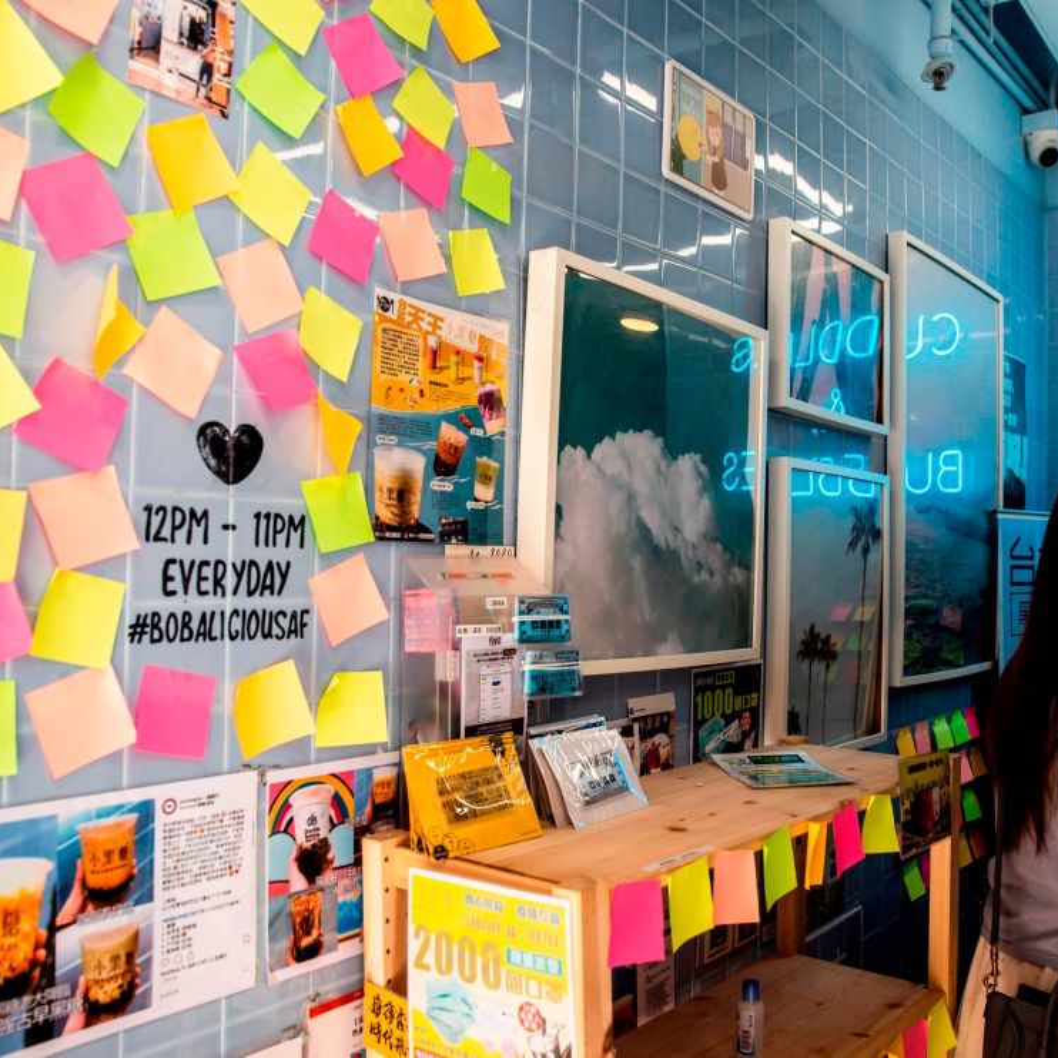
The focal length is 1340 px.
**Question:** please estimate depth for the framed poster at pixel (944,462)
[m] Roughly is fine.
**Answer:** 2.6 meters

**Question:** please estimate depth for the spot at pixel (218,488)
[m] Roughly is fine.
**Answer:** 1.2 meters

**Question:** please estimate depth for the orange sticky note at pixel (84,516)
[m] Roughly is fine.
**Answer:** 1.1 meters

